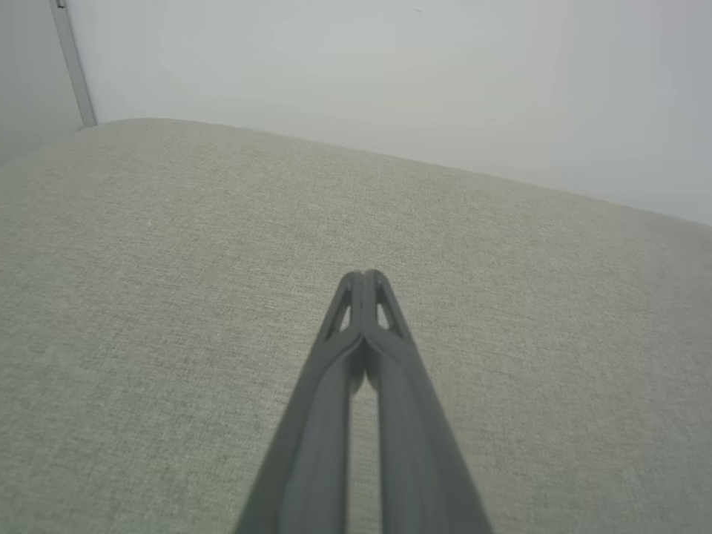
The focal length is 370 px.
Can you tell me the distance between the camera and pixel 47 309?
21.7 cm

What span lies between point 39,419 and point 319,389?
0.18 meters

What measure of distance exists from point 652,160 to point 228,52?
74.1 cm

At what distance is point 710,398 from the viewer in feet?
0.71

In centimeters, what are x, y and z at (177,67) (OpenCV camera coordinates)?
(-30.2, -34.0, 62.1)

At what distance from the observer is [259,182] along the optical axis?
1.153ft

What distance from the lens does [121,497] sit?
15.9cm

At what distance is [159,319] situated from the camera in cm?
22.0

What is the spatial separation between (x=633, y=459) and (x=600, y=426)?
22 mm

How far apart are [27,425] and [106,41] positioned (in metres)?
0.69

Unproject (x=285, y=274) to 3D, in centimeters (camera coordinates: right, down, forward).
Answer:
(-4.7, 0.5, 25.6)

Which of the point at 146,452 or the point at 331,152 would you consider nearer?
the point at 146,452

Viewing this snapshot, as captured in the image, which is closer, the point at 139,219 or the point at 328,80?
the point at 139,219

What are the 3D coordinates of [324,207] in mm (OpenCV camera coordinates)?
(-27, -54, 328)

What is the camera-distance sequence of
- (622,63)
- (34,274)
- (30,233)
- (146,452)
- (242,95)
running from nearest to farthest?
(146,452)
(34,274)
(30,233)
(622,63)
(242,95)

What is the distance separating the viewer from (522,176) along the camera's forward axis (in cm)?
63.1

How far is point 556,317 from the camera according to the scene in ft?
0.83

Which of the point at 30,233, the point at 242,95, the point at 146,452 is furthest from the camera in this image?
the point at 242,95

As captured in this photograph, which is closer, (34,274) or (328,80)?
(34,274)

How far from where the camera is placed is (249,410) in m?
0.19

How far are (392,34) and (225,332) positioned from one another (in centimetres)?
52.1

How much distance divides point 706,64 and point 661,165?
16.4 centimetres

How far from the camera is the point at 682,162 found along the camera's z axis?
569 millimetres
